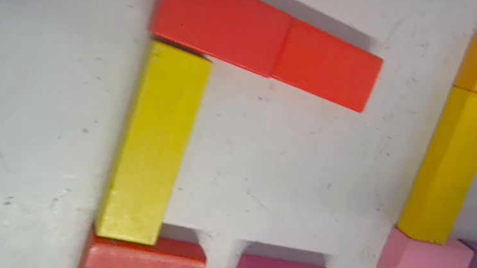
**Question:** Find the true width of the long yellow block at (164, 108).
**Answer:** ~2.8 cm

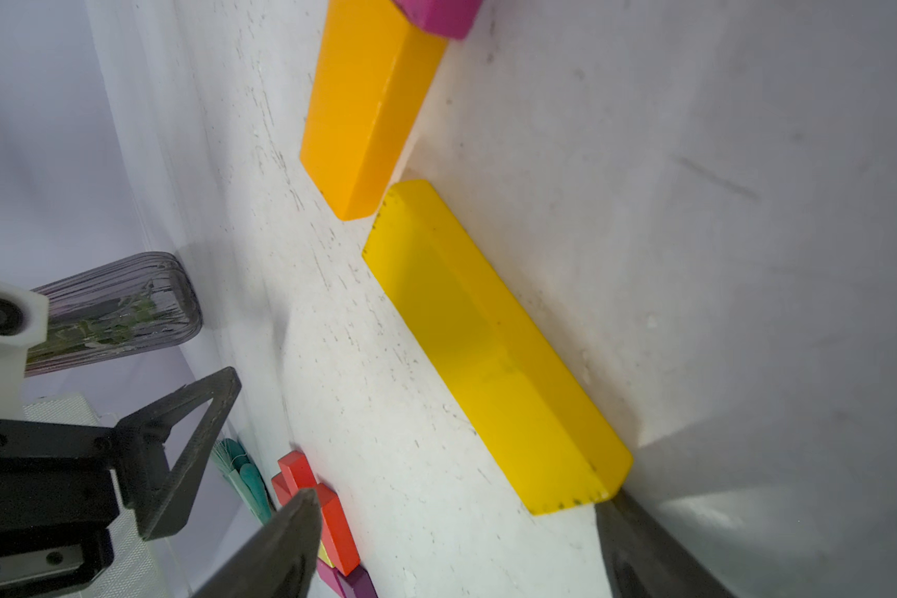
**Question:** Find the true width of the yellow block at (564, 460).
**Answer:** ~3.1 cm

